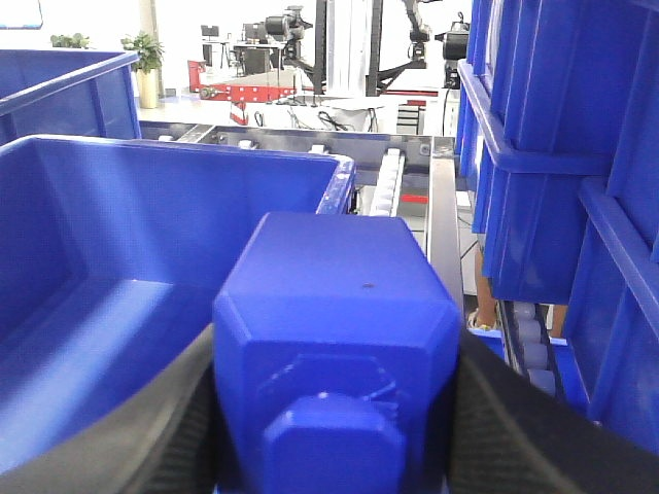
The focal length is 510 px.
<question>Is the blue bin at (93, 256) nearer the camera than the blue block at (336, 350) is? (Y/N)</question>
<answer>N</answer>
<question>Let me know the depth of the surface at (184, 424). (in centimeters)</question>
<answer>7.8 centimeters</answer>
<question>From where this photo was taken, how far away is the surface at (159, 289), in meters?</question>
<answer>0.582 meters</answer>
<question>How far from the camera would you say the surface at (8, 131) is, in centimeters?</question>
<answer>67.0 centimeters</answer>
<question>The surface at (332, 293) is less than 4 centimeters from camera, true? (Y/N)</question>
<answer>N</answer>
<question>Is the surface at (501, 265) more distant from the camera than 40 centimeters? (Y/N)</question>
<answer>Y</answer>
